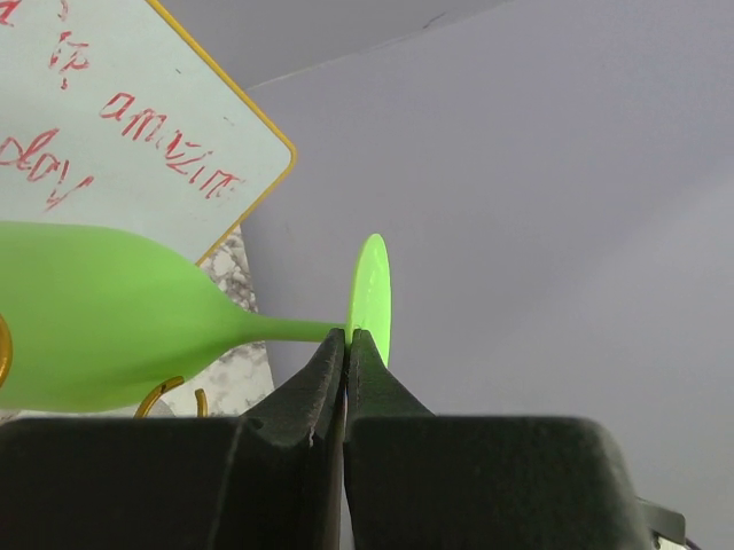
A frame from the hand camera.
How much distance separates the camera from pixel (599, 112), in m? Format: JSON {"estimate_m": 0.640}
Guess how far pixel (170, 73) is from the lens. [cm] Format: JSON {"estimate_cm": 37.7}
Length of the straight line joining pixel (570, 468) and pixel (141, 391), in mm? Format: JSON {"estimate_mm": 139}
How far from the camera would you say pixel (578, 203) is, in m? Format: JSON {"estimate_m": 0.664}
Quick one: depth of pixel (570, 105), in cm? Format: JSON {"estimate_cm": 65.1}
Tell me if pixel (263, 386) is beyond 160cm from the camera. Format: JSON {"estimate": false}
